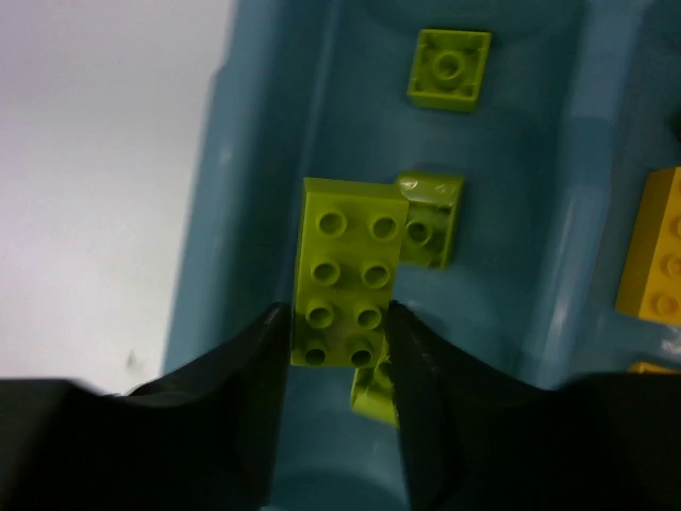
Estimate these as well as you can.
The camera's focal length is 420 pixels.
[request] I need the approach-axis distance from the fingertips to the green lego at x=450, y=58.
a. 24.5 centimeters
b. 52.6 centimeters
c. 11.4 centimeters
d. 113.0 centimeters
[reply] c
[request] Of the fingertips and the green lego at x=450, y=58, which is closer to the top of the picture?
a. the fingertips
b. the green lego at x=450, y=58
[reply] b
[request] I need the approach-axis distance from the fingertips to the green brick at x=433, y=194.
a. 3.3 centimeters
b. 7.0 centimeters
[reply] b
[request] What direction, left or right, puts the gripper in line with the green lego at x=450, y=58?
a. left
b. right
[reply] b
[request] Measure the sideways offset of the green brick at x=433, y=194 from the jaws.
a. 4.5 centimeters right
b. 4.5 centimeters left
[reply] a
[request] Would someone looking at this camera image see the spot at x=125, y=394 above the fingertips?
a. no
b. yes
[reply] a
